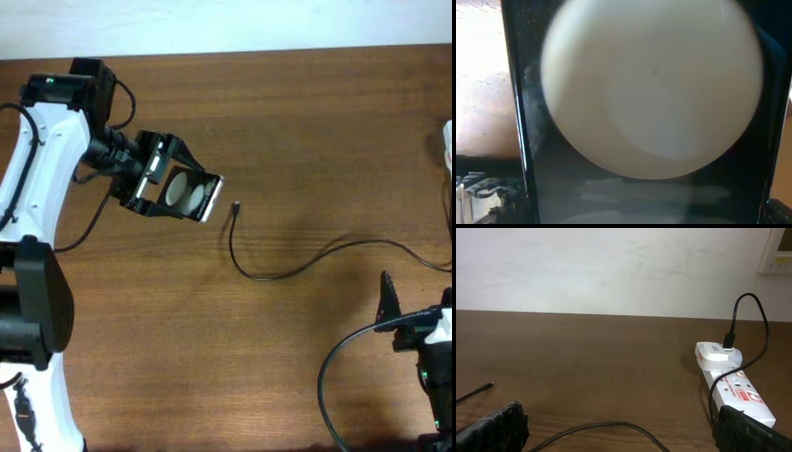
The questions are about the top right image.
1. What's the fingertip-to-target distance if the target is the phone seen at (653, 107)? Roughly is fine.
4 centimetres.
